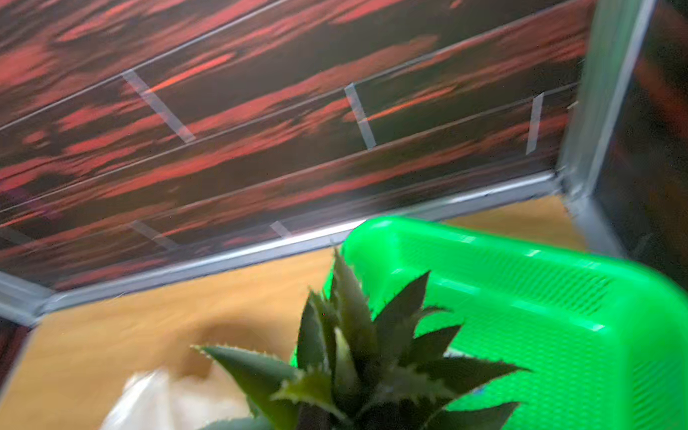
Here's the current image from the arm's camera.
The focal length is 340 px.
What distance separates the surface at column 329, row 163 from the camera?
[A] 24.3 centimetres [B] 50.0 centimetres [C] 5.7 centimetres [D] 11.8 centimetres
B
What distance is the surface at column 13, row 195 from the camera at?
[A] 51.2 centimetres [B] 86.7 centimetres
A
Estimate how far the surface at column 575, row 85 lies from the surface at column 102, row 207 in the physical scene.
[A] 150.9 centimetres [B] 72.4 centimetres
B
Depth estimate for the surface at column 575, row 85, please.
[A] 82.9 centimetres [B] 42.3 centimetres
B
